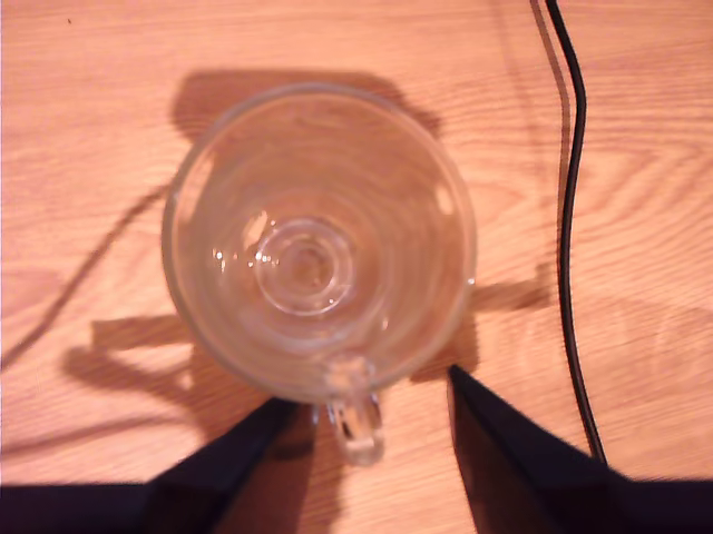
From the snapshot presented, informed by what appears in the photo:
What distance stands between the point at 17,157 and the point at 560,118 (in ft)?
0.754

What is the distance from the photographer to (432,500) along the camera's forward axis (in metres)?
0.214

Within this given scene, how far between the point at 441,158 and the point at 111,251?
142mm

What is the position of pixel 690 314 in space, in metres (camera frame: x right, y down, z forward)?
(0.152, 0.018, 0.240)

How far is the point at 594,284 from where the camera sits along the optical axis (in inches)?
9.17

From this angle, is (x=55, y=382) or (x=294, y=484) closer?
(x=294, y=484)

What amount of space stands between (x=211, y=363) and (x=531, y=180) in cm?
16.1

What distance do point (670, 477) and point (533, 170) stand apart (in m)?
0.155

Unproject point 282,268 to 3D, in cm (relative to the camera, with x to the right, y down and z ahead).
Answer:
(-3.6, -0.4, 20.8)

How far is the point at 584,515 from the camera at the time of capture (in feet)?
0.209

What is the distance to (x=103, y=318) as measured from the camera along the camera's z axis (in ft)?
0.643

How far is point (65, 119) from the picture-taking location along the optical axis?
0.651 feet

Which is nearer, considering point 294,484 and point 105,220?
point 294,484

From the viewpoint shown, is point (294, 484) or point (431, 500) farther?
point (431, 500)

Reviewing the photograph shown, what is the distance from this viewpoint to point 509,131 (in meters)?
0.231

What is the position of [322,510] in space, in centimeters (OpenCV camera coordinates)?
(-1.9, 9.5, 20.6)

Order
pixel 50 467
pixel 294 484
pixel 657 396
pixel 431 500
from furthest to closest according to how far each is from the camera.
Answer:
1. pixel 657 396
2. pixel 431 500
3. pixel 50 467
4. pixel 294 484

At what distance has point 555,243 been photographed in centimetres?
23.1

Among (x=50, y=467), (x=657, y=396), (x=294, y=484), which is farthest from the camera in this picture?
(x=657, y=396)

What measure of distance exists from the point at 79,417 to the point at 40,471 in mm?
23

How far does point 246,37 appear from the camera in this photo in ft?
0.699

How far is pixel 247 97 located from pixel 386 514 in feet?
0.602

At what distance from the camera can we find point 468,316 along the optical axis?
22.2cm
